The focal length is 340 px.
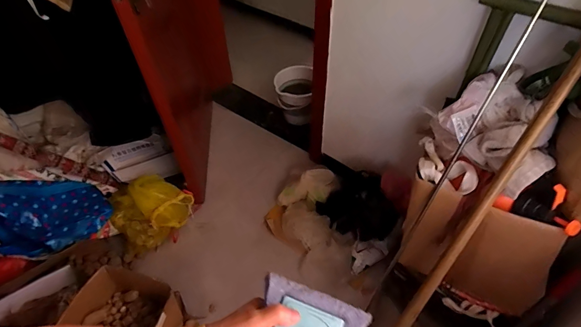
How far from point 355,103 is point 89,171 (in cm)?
113.6

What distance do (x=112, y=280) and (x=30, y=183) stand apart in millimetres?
501

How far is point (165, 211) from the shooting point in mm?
1406

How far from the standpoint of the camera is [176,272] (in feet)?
4.915

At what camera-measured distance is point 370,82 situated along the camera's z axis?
1.370 meters

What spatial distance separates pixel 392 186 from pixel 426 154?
38.1 cm

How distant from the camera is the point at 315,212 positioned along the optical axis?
1480 millimetres

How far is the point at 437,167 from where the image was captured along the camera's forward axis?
0.884 m

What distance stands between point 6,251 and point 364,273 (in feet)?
4.161

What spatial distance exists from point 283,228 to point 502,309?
85.2cm

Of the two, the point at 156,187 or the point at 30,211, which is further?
the point at 156,187

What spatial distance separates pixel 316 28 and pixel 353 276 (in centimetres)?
99.5

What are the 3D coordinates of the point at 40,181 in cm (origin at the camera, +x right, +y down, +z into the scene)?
(-95.6, 6.7, 129.9)

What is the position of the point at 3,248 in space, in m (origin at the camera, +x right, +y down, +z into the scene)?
(-0.941, 0.278, 1.115)

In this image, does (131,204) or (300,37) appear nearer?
(131,204)

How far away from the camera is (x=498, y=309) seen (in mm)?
952

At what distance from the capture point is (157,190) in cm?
140.5

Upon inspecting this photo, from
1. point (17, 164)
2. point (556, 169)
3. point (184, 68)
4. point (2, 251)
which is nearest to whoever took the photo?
point (556, 169)

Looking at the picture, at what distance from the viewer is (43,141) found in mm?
1437

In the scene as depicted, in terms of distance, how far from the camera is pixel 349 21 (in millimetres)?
1225

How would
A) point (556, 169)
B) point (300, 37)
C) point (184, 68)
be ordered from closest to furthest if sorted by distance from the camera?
point (556, 169), point (184, 68), point (300, 37)

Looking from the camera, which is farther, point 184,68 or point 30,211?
point 184,68

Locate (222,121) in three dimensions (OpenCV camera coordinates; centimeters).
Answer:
(-37.8, -23.5, 188.8)
